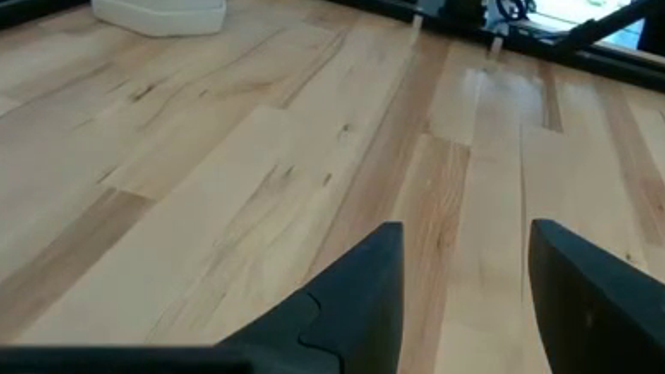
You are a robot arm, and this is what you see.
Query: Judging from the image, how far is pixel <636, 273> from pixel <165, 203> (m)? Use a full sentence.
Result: In the real scene, pixel <636, 273> and pixel <165, 203> are separated by 0.301 metres, point to point.
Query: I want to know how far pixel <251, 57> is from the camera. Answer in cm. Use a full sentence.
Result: Pixel <251, 57> is at a depth of 53.8 centimetres.
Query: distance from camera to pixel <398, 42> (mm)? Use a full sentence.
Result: Relative to the camera, pixel <398, 42> sits at a depth of 643 millimetres.
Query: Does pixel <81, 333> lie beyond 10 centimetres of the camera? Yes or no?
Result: Yes.
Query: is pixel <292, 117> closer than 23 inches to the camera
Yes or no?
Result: Yes.
